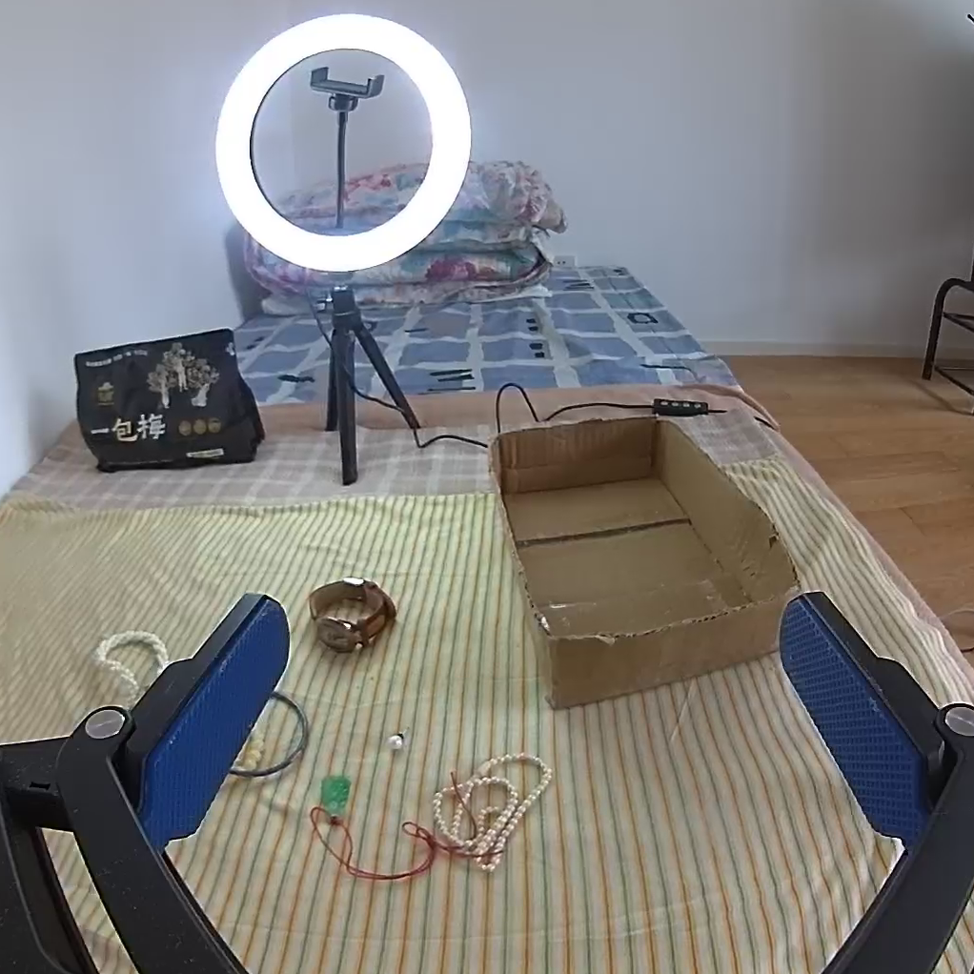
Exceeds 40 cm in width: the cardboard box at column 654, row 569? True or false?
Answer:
false
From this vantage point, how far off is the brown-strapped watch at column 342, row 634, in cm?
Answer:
Looks like 36 cm.
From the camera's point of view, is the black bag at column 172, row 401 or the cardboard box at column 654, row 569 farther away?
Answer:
I'd go with the black bag.
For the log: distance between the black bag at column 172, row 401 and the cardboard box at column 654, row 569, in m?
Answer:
approx 0.55 m
